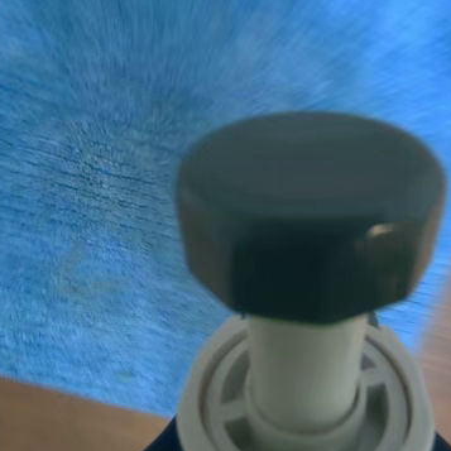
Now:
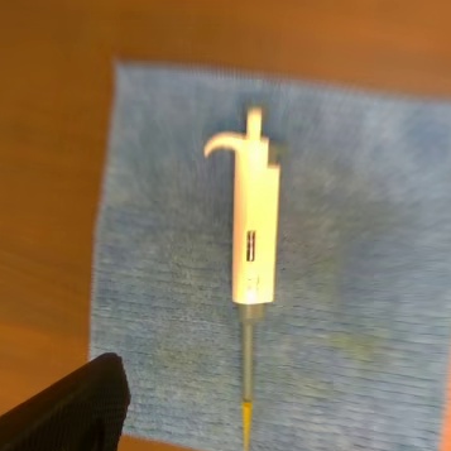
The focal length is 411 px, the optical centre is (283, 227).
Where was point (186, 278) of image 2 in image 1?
[102, 187]
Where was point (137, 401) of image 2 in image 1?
[20, 338]
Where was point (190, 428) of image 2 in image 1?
[90, 377]
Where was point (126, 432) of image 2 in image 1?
[6, 375]
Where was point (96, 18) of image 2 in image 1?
out of view
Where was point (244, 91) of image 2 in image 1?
out of view
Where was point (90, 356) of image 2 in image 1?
out of view
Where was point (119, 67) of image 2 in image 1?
out of view
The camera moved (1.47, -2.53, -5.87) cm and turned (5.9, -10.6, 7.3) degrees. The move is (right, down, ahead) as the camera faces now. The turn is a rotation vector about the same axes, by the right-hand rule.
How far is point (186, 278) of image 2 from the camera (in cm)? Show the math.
Match in image 1: (102, 187)
Lens distortion: small
With the camera's turn undone = (102, 187) rotated by (-5.9, 10.6, -7.3) degrees = (186, 248)
Shift in y = 248 - 278 = -30 px
Pixels from centre = 248 - 227 = 21 px
Depth = (focal length * move down - pixels from centre * move ahead) / shift = (411 * (-2.53) - 21 * (-5.87)) / (-30) = (-1039.83 - (-123.27)) / (-30) = -916.56 / (-30) = 30.6 cm
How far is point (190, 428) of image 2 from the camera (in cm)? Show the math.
Match in image 1: (90, 377)
Lens distortion: small
With the camera's turn undone = (90, 377) rotated by (-5.9, 10.6, -7.3) degrees = (192, 434)
Shift in y = 434 - 428 = 6 px, too small to triangulate
Depth by eye ≈ 33.0 cm
